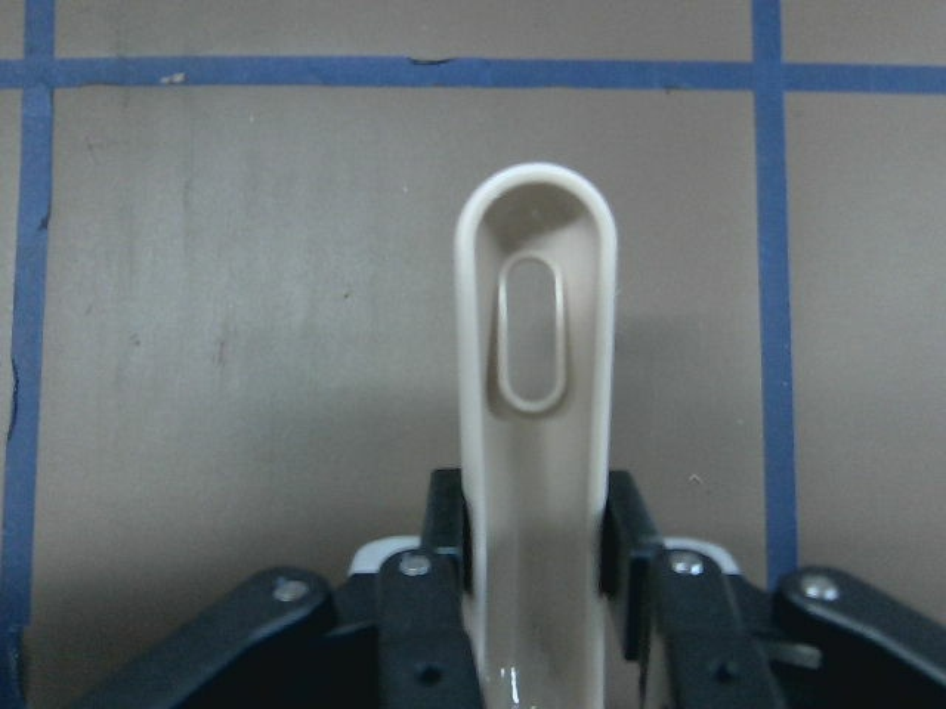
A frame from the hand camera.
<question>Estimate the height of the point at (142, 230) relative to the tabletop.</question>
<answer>Measured up from the tabletop, the point at (142, 230) is at 0.0 centimetres.</answer>
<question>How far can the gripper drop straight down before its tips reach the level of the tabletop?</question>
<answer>The tool tip's height over the tabletop is 5.8 centimetres.</answer>
